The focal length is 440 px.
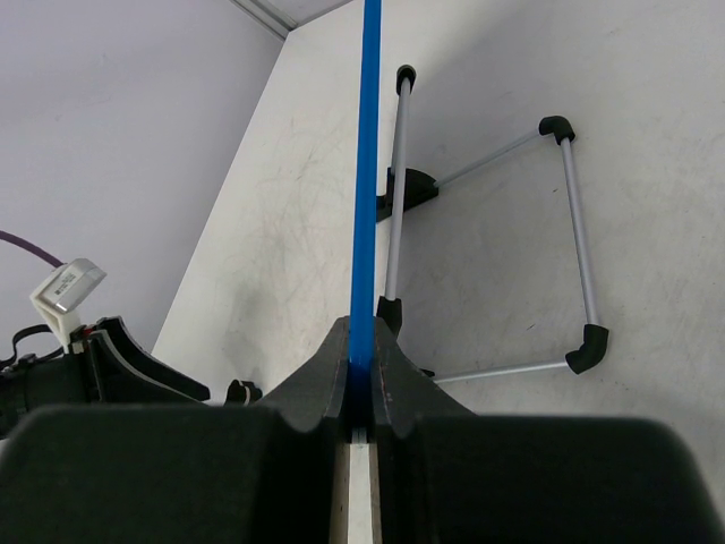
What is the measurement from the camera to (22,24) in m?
0.581

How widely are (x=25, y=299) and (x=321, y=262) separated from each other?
512 millimetres

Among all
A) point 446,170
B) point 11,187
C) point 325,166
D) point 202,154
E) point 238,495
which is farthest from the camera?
point 202,154

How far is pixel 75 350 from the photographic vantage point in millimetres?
350

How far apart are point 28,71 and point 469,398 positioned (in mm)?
709

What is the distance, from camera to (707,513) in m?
0.030

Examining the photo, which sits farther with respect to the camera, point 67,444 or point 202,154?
point 202,154

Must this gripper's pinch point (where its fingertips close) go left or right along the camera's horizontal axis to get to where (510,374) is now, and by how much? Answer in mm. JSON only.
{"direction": "right", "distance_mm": 84}

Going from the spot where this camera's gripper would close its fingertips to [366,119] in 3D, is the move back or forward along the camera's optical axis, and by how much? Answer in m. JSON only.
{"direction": "back", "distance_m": 0.024}

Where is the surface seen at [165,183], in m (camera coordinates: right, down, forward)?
(-0.327, -0.157, 0.727)

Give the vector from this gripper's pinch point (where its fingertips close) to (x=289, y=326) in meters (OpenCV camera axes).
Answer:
(-0.072, 0.031, 0.289)

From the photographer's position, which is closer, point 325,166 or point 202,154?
point 325,166

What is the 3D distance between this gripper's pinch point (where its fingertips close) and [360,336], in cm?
4.3

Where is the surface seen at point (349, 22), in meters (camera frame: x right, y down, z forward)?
(-0.019, -0.337, 0.578)

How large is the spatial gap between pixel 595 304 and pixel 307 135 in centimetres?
42.3

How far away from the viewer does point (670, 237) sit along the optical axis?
0.211 meters

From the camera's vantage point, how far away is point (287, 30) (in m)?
0.760

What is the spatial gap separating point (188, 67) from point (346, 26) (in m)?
0.288

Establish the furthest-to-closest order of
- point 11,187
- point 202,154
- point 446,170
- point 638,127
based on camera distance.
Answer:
point 202,154 > point 11,187 > point 446,170 > point 638,127

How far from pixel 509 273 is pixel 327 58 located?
1.487ft

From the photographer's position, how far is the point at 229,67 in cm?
74.3

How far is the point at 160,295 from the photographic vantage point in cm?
76.2

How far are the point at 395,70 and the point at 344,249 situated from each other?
195mm

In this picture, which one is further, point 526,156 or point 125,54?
point 125,54

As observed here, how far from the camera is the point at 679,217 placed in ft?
0.693

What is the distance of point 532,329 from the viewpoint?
0.247m

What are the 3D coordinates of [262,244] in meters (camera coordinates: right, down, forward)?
(-0.125, -0.042, 0.545)
